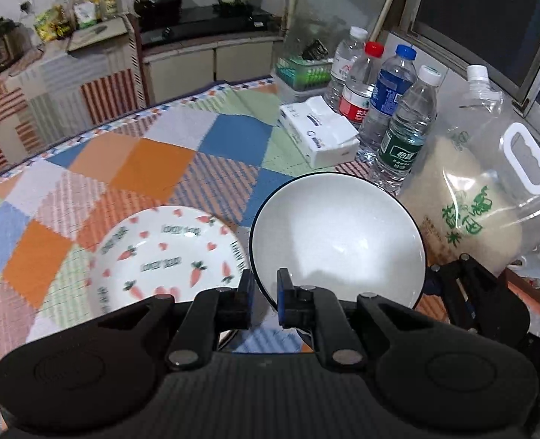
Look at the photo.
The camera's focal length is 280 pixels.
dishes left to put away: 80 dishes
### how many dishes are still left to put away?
there are 80 dishes left to put away.

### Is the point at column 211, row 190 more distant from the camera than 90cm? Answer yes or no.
No

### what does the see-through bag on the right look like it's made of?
clear plastic

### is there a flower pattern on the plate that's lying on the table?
yes, it has pink flowers around its rim.

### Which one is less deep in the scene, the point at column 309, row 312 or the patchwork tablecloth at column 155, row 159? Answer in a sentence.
The point at column 309, row 312 is closer.

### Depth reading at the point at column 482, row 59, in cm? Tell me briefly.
About 52.0cm from the camera.

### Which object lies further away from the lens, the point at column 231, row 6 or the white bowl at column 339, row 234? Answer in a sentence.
That would be the point at column 231, row 6.

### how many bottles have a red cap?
just one

